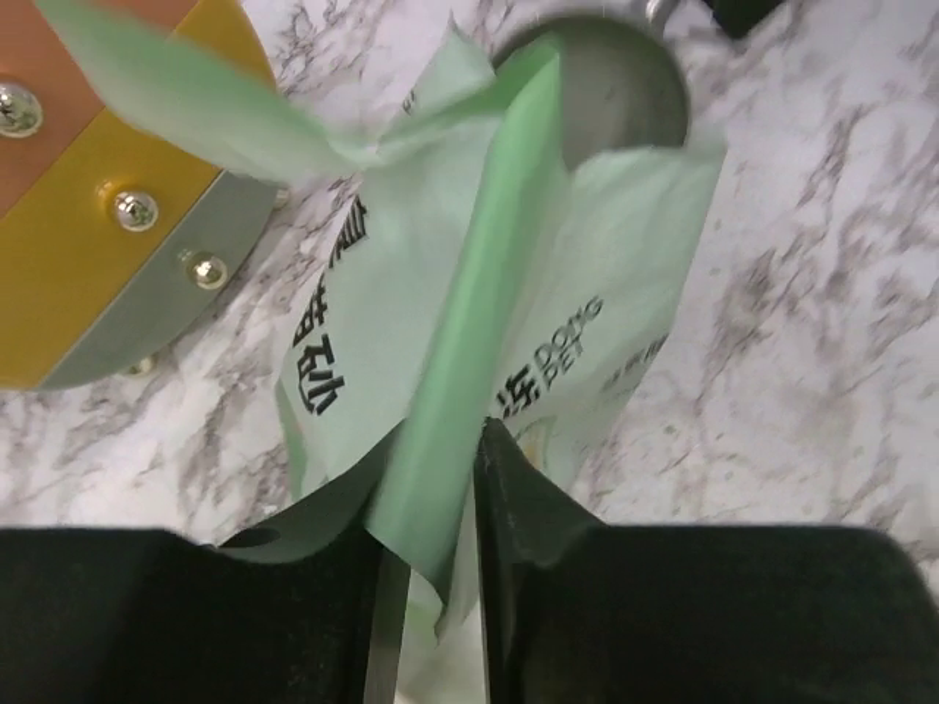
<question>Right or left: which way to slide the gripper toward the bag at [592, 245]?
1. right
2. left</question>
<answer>1</answer>
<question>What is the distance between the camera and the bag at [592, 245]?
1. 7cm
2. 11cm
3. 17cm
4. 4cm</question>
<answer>3</answer>
